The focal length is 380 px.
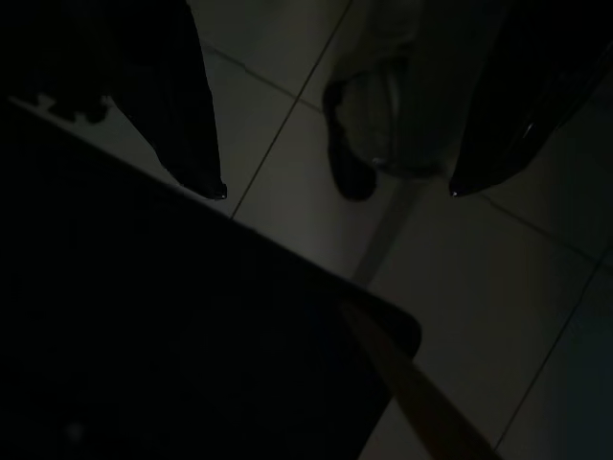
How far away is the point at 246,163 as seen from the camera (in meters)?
0.629

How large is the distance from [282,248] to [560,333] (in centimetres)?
48.6

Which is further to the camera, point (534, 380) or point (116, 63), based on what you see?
point (534, 380)

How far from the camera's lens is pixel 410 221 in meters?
0.630

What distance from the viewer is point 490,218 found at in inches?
24.73

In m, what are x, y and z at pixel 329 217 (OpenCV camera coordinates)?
(0.040, -0.033, 0.631)

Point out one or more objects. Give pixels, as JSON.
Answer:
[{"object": "tiled floor", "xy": [497, 278]}]

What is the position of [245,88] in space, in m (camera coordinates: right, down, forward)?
(-0.100, -0.246, 0.626)

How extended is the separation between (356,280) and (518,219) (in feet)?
0.946

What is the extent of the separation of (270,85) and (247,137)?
3.67 inches

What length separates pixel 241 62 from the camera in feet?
2.047

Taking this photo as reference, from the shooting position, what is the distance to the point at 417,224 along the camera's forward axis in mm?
630

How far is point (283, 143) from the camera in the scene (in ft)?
2.050

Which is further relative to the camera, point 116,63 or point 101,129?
point 101,129

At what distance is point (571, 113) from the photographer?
7.2 centimetres

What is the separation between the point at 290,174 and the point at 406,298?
281 millimetres

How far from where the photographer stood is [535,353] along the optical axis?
0.630 metres
